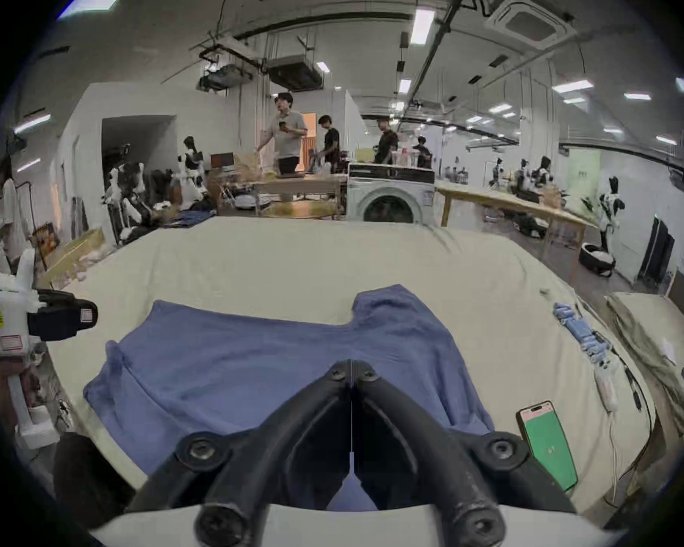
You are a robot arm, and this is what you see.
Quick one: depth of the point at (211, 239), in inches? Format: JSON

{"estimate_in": 31.1}

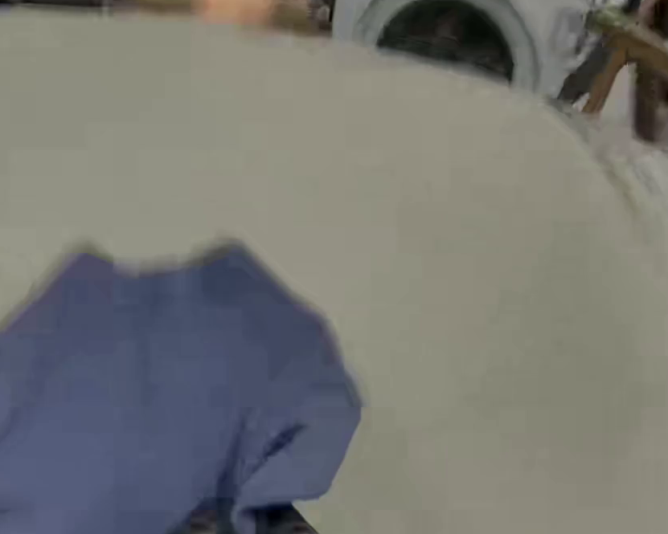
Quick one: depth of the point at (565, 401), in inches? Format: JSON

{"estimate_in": 9.1}

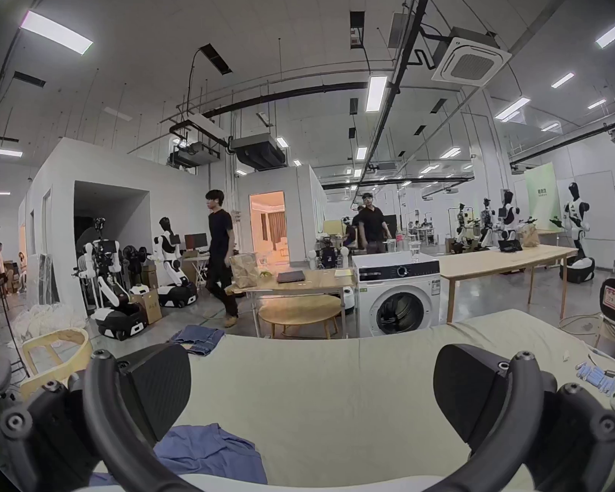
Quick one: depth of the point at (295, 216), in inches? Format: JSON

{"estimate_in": 251.8}

